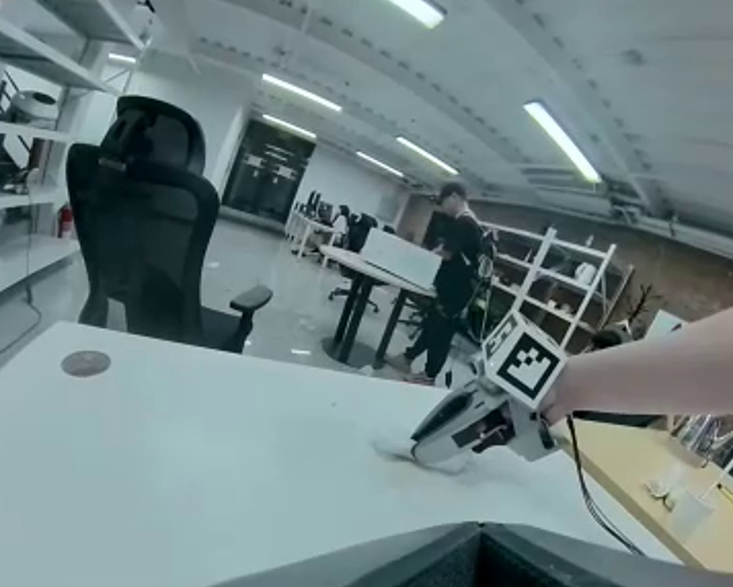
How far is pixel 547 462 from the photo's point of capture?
0.383 metres

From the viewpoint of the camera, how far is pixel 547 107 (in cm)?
223.3

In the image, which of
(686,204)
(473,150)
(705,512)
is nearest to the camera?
(705,512)

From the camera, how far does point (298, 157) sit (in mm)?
6128

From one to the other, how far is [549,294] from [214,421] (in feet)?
13.626

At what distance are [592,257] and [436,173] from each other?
10.585 ft

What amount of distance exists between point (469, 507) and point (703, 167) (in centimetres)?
346.5

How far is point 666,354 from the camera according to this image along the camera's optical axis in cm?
19.8

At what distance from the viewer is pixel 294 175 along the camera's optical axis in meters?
6.177

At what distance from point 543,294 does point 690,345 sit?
405.0 cm

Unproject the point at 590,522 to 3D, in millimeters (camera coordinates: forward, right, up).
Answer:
(255, 275, -292)

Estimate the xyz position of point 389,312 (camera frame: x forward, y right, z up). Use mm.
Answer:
(4386, 304, -263)

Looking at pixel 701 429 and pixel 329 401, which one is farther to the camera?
pixel 701 429

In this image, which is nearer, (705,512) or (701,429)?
(705,512)

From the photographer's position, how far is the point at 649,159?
2243 mm

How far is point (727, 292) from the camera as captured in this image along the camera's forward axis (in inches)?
72.81

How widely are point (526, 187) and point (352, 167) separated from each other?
3.083 m

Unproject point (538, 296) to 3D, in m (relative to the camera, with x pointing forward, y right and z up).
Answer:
(3.740, 2.253, 0.043)

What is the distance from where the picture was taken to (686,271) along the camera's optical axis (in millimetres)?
2337

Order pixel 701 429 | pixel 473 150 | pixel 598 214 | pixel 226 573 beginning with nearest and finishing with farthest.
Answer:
pixel 226 573 < pixel 701 429 < pixel 598 214 < pixel 473 150

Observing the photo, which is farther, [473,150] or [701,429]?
[473,150]

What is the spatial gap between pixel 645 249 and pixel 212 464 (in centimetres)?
443.3

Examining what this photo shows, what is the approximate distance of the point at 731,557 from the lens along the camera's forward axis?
154mm
